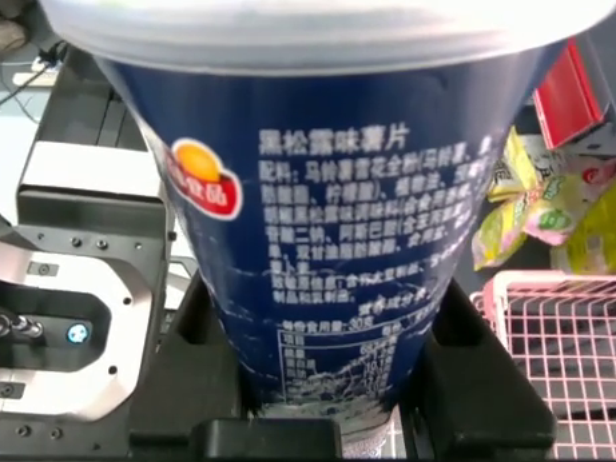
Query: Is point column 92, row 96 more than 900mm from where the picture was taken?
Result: No
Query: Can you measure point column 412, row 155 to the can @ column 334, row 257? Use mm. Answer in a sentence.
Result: Point column 412, row 155 and the can @ column 334, row 257 sit about 16mm from each other.
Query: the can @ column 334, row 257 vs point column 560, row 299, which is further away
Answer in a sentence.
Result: Out of the can @ column 334, row 257 and point column 560, row 299, the one further from the camera is point column 560, row 299.
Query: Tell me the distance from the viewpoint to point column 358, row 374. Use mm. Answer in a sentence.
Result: From the viewpoint of this photo, point column 358, row 374 is 78mm away.
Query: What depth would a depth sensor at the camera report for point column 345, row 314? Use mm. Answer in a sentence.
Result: The camera sees point column 345, row 314 at a depth of 65mm.
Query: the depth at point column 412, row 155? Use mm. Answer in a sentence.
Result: In camera coordinates, point column 412, row 155 has a depth of 47mm.
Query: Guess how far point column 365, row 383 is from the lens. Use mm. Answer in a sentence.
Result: The z-distance from the camera to point column 365, row 383 is 82mm.
